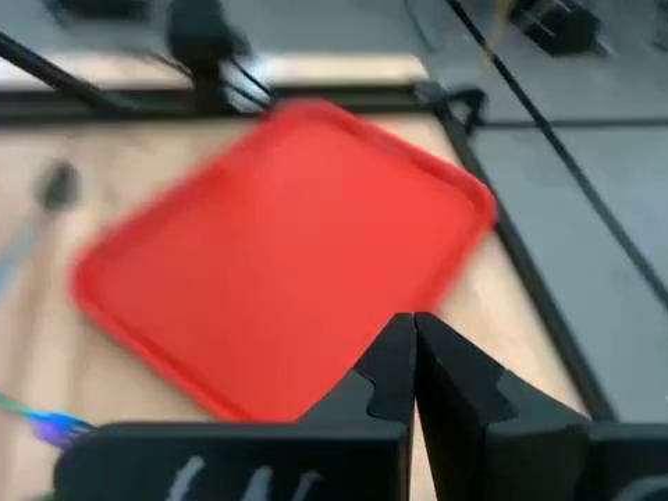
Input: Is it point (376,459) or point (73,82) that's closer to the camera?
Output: point (376,459)
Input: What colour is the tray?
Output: The tray is red.
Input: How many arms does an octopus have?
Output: Eight arms
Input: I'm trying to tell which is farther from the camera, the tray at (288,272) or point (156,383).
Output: the tray at (288,272)
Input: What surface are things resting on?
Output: They are resting on a light wooden tabletop.
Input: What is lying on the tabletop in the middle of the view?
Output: A tray with a raised rim is lying on the tabletop.
